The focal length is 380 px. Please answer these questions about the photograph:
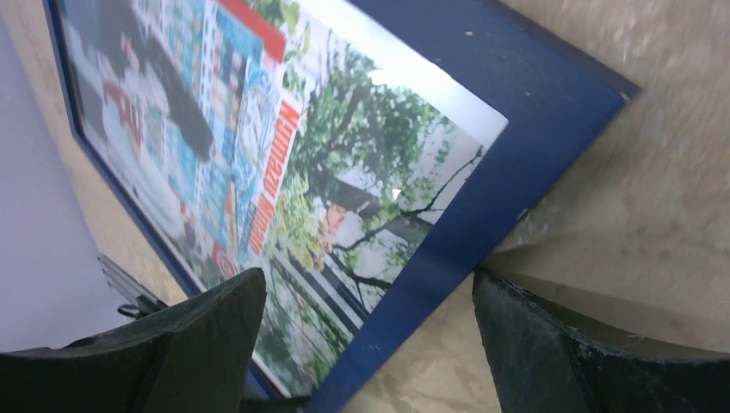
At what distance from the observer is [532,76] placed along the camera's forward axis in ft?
0.355

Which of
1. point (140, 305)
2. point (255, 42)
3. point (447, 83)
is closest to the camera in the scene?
point (447, 83)

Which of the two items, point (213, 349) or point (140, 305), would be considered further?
point (140, 305)

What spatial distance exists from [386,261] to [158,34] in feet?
0.685

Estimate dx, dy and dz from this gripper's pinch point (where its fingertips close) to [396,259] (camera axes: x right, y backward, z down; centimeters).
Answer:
(1.3, -2.0, -0.5)

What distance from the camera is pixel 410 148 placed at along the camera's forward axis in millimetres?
144

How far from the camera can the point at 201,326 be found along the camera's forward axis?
0.302 feet

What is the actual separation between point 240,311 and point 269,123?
0.359 ft

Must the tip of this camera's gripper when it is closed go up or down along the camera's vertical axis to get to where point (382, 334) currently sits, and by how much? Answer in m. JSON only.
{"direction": "down", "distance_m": 0.037}

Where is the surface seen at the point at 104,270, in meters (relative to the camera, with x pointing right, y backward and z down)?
(-0.514, -0.710, 0.113)

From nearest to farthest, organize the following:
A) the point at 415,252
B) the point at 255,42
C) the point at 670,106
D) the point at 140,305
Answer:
the point at 670,106, the point at 415,252, the point at 255,42, the point at 140,305

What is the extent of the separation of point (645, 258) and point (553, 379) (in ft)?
0.181

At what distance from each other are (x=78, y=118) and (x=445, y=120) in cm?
47.1

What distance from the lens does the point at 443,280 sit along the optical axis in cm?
15.5

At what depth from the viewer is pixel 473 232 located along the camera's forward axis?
0.138m

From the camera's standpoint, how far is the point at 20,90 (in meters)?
0.583

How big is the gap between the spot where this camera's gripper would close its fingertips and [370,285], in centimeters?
4.0

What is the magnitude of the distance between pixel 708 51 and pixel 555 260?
0.230 ft

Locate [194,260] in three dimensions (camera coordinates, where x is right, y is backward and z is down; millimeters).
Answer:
(-159, -333, 43)

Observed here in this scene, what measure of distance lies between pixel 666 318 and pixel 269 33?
0.188m

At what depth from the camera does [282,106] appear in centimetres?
18.4

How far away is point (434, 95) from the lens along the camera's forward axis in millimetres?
130

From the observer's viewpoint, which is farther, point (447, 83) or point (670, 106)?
point (447, 83)

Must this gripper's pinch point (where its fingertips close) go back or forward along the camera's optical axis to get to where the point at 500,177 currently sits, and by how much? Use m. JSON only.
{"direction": "back", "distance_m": 0.023}

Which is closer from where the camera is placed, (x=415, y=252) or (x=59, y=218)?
(x=415, y=252)

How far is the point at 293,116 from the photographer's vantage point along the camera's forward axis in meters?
0.181

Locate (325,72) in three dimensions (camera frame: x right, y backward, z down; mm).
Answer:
(-20, -158, -59)
